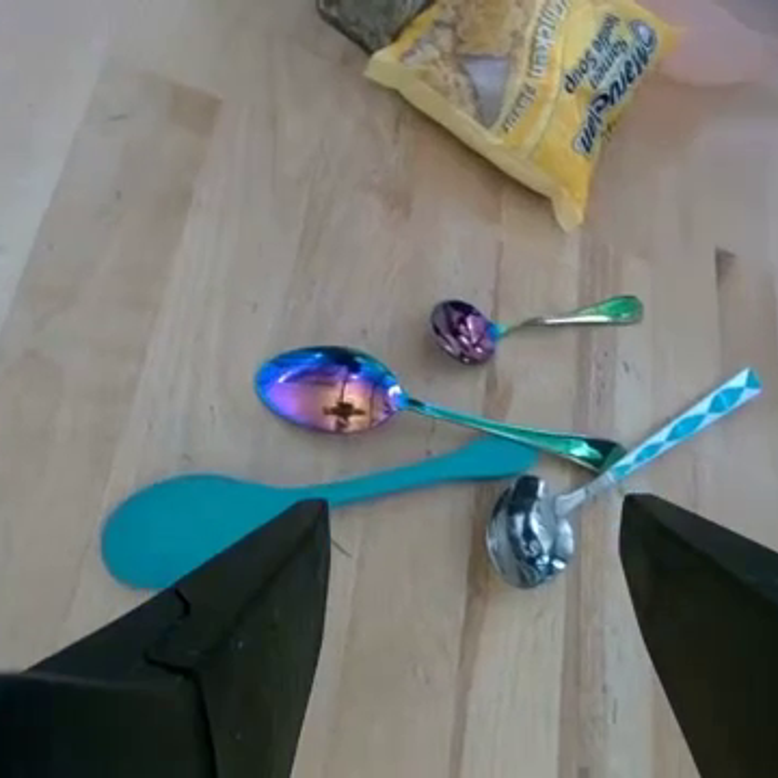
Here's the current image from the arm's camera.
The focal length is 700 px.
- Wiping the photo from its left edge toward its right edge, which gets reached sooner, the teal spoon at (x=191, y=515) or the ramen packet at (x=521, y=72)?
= the teal spoon
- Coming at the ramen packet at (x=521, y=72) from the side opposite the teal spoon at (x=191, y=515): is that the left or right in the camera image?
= right
